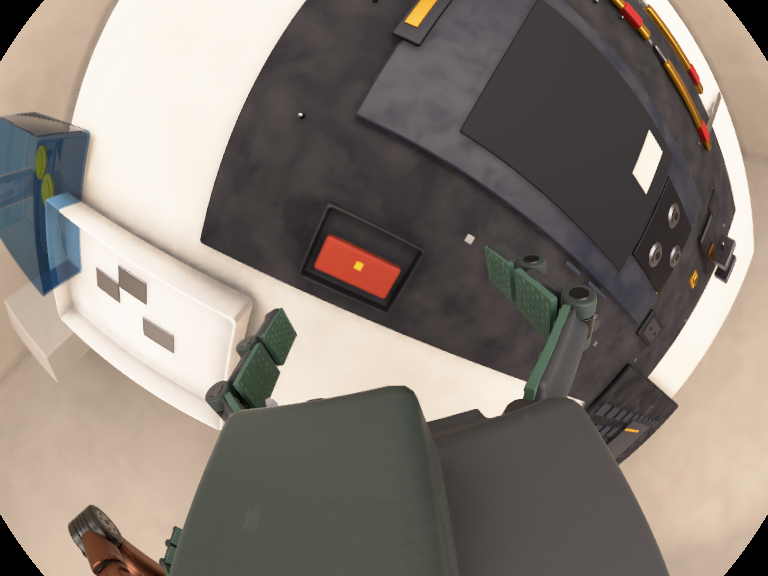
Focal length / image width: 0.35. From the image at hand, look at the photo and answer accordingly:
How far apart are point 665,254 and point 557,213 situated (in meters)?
0.235

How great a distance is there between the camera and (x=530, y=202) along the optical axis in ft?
0.692

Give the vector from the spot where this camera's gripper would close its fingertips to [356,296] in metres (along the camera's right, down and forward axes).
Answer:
(-0.025, 0.004, 0.069)

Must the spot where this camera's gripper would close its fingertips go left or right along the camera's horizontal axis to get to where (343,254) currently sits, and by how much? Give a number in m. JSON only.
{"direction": "left", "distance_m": 0.033}

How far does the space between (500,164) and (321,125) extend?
15.3cm

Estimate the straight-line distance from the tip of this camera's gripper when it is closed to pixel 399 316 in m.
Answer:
0.100

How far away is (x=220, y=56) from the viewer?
0.154 m

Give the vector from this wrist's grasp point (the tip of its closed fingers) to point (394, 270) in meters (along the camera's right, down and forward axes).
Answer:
(0.008, -0.018, 0.051)

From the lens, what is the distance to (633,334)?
0.991 feet

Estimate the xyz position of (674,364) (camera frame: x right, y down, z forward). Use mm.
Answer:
(760, 200, 382)

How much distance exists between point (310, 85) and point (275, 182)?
0.296ft

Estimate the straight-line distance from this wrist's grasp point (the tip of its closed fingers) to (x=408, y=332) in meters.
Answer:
0.116

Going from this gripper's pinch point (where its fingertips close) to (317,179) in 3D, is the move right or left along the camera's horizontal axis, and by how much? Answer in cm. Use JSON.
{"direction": "left", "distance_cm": 5.6}

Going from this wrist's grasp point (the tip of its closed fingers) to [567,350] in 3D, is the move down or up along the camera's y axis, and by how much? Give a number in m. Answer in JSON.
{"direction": "down", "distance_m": 0.018}

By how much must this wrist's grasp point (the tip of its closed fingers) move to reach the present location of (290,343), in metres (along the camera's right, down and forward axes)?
(-0.063, 0.034, -0.001)

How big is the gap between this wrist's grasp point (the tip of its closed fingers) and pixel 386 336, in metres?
0.128

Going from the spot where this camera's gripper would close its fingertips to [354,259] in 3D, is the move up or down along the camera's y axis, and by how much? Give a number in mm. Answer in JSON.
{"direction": "up", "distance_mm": 27}

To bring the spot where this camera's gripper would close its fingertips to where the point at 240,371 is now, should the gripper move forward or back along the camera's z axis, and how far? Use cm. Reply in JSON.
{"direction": "back", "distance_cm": 5.5}

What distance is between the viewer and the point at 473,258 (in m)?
0.243

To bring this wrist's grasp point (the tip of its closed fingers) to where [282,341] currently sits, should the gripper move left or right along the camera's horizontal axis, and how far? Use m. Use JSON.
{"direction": "left", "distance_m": 0.065}
